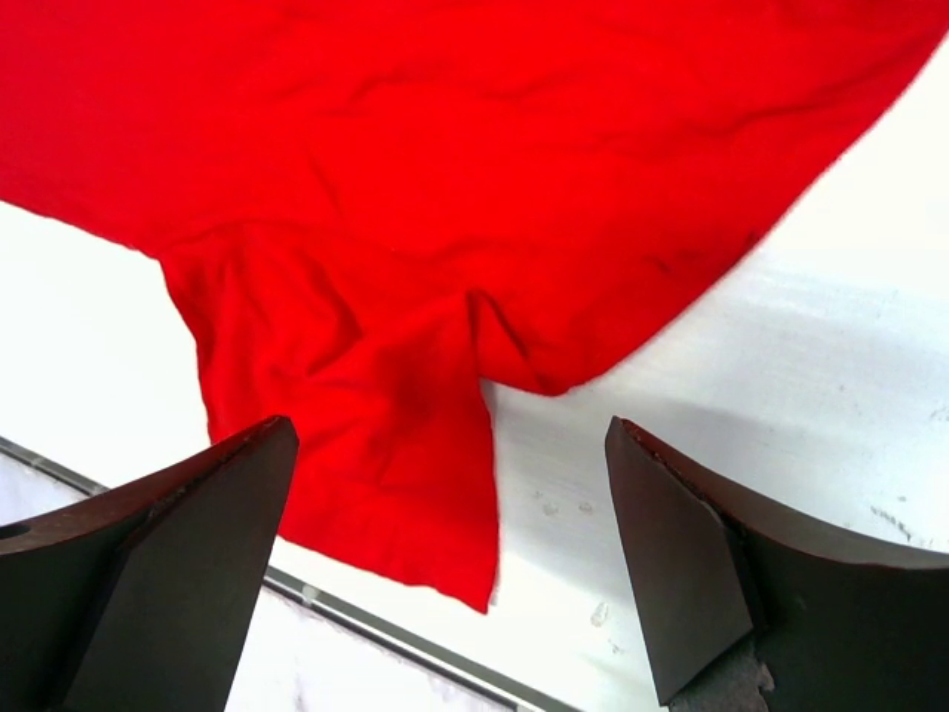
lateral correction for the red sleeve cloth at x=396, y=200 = Left.
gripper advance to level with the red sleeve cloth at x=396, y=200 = 0.103 metres.
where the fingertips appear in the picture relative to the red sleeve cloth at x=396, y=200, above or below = Below.
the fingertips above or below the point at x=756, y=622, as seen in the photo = Above.
